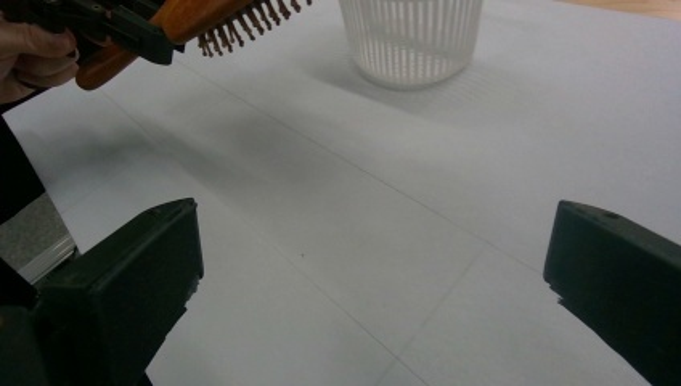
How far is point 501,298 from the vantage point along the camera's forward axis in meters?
0.202

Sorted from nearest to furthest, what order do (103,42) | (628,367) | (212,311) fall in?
(628,367) < (212,311) < (103,42)

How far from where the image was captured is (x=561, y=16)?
0.355 m

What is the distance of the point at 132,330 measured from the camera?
6.2 centimetres

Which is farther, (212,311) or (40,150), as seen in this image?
(40,150)

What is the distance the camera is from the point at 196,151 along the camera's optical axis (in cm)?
33.4

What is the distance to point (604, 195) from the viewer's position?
22.8 cm

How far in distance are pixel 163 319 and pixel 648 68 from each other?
1.278ft

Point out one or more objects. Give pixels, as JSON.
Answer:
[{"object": "bristles", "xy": [244, 24]}]

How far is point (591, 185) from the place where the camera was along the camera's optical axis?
234mm

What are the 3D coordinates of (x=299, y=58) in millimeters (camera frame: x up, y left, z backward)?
(154, 46, -402)

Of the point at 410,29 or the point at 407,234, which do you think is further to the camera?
the point at 410,29

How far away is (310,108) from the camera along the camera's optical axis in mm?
342

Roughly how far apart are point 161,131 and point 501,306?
35.1cm

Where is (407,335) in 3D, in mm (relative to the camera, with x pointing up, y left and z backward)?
(-81, -38, -199)

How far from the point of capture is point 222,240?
264 millimetres

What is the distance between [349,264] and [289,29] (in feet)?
1.126
